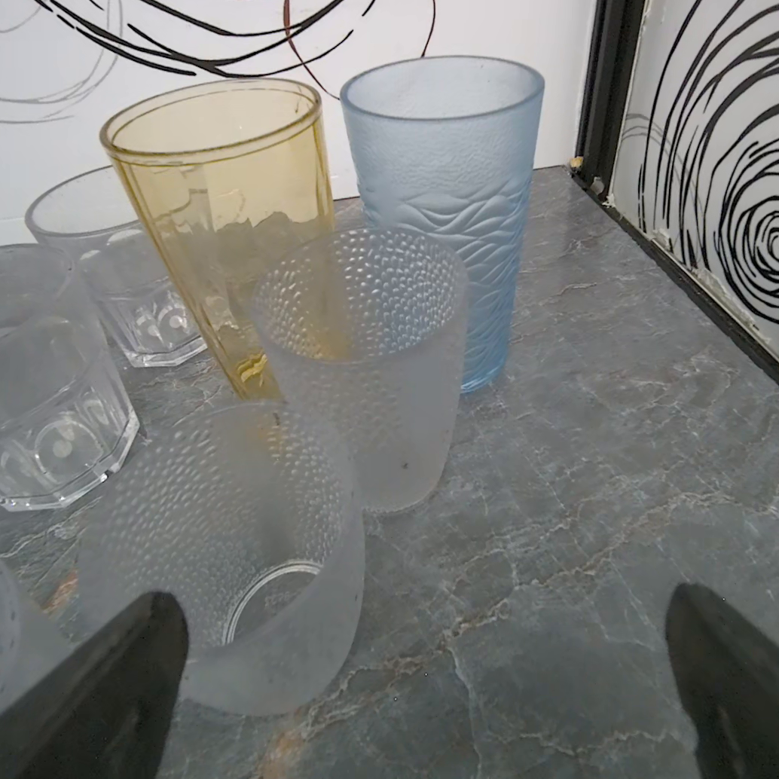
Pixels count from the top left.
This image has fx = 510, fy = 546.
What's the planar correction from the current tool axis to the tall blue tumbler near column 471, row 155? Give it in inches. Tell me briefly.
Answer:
Move 0.8 inches right and 2.2 inches up.
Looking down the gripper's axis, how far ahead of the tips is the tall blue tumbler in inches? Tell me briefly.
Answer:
Something like 5.3 inches.
